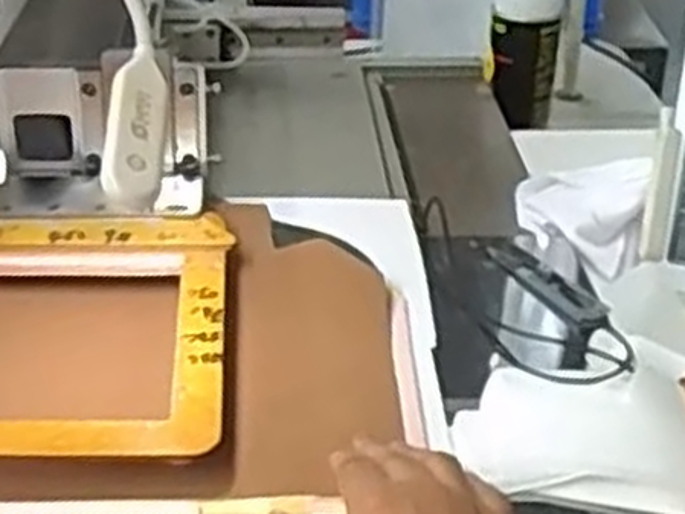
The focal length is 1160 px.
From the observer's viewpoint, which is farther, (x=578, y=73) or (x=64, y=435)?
(x=578, y=73)

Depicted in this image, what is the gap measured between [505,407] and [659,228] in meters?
0.152

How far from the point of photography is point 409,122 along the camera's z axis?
39.09 inches

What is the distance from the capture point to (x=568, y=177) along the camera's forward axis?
86.2cm

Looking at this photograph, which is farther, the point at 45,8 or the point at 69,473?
the point at 45,8

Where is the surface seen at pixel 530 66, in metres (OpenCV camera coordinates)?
(0.170, -0.175, 1.076)

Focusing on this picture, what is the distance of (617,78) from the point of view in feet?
4.167

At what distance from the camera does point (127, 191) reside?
529 millimetres

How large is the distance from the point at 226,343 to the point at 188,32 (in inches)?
14.42

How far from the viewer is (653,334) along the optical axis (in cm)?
68.4

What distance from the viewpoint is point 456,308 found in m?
0.722

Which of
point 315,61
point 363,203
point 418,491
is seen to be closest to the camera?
point 418,491

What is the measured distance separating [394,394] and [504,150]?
14.17 inches

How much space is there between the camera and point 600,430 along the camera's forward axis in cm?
60.0

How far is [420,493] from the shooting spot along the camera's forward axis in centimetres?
50.4

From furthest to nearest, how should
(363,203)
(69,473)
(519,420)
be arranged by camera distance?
1. (363,203)
2. (519,420)
3. (69,473)

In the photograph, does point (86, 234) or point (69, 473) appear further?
point (86, 234)

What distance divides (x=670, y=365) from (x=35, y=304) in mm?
362

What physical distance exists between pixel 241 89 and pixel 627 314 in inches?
16.67

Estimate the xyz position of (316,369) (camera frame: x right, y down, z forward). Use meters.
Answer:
(-0.015, 0.063, 0.650)

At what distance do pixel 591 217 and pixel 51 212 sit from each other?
35.7 centimetres

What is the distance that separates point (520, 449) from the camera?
23.47 inches

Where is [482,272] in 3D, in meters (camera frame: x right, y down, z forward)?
(0.088, 0.009, 0.748)
